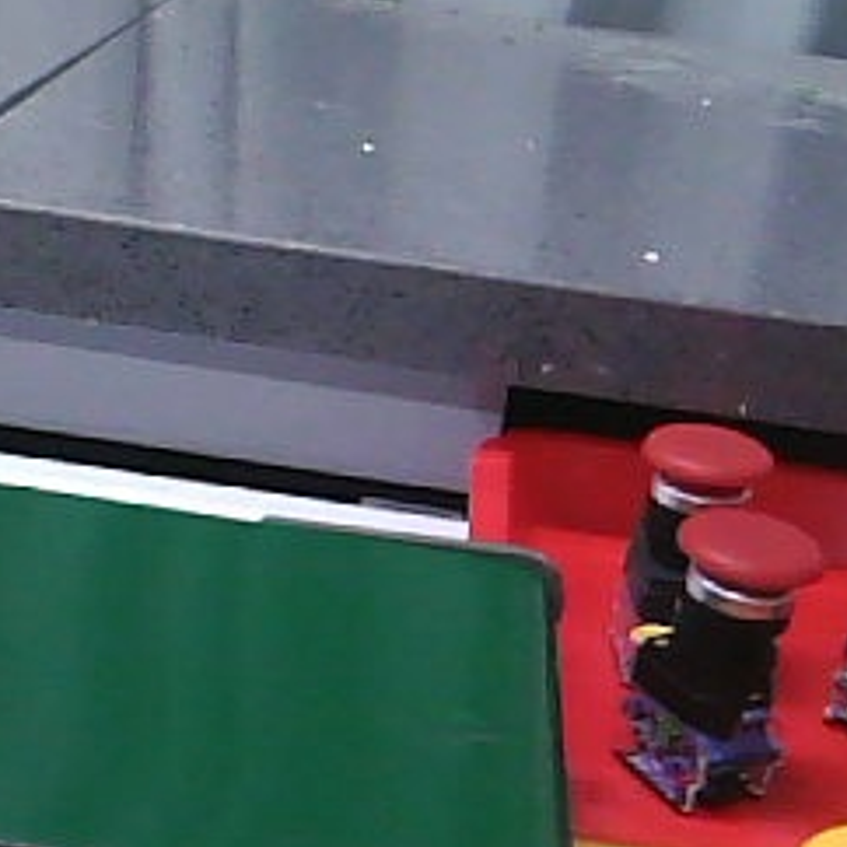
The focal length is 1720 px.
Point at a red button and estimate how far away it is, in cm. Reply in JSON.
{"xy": [750, 551], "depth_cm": 44.3}
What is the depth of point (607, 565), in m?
0.603
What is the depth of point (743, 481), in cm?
49.3
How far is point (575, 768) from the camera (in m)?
0.483
